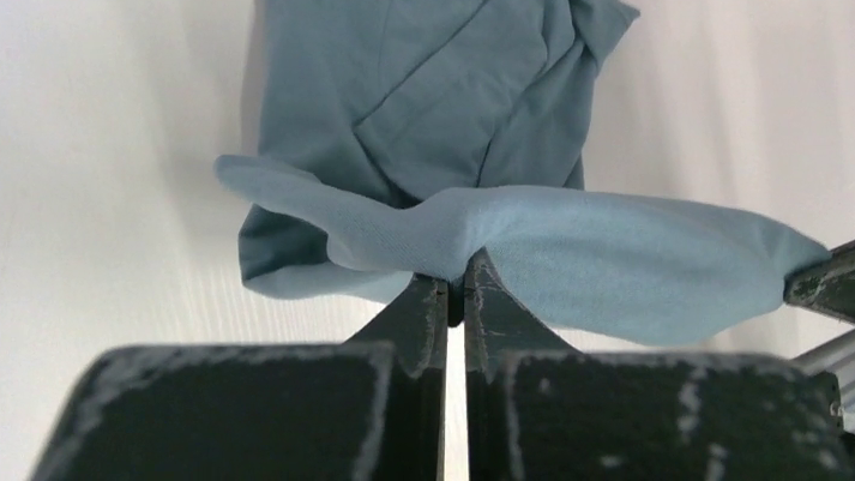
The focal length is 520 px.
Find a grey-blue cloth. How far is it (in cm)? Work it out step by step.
Pixel: (445, 28)
Edge pixels: (267, 50), (600, 63)
Size in the image = √((600 - 267)² + (63 - 50)²) = 333 px
True size ≈ 23.5 cm
Distance = focal length · true size / size in the image = 520 · 23.5 / 333 = 36.7 cm
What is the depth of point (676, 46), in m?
0.453
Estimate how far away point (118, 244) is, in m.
0.278
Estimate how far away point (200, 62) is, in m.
0.296
